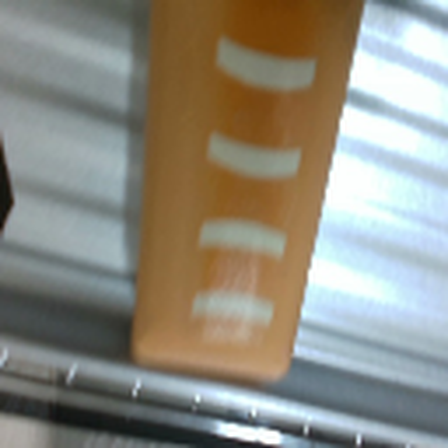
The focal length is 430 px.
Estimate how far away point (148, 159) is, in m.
0.105
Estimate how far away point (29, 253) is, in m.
0.127
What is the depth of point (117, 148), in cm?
12.0
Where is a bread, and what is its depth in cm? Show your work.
Pixel: (243, 183)
Edge pixels: (145, 181), (323, 191)
Size in the image = sqrt((323 - 145)^2 + (191 - 181)^2) = 178 px
Actual size: about 4.3 cm
Distance = focal length * actual size / size in the image = 430 * 4.3 / 178 = 10.4 cm
